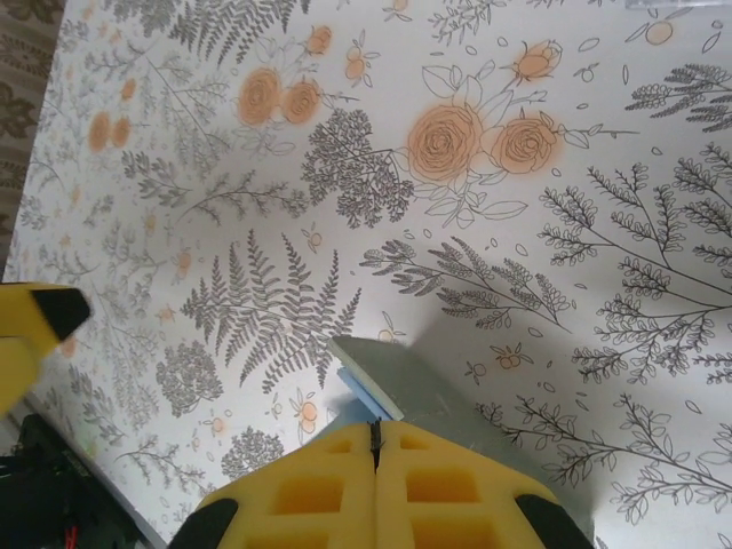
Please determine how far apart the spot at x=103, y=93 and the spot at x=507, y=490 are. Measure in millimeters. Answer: 497 mm.
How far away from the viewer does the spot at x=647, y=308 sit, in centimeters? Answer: 17.3 cm.
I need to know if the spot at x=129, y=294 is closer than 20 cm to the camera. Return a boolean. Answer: False
